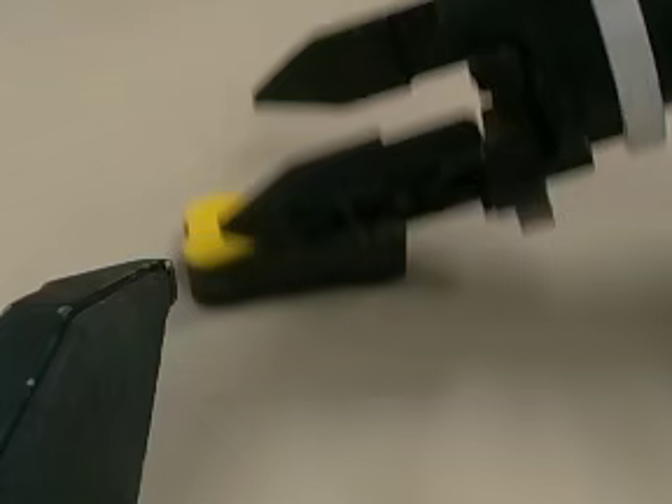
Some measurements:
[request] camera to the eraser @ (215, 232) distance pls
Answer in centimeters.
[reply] Roughly 28.0 centimeters.
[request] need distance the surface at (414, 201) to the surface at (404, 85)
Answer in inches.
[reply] About 1.9 inches apart.
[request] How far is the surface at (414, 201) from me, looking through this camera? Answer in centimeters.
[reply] Close to 25.2 centimeters.
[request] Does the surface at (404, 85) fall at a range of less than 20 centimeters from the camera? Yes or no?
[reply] No.
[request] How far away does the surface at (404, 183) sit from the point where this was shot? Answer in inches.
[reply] 9.9 inches.
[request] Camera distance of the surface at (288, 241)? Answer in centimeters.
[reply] 26.8 centimeters or so.
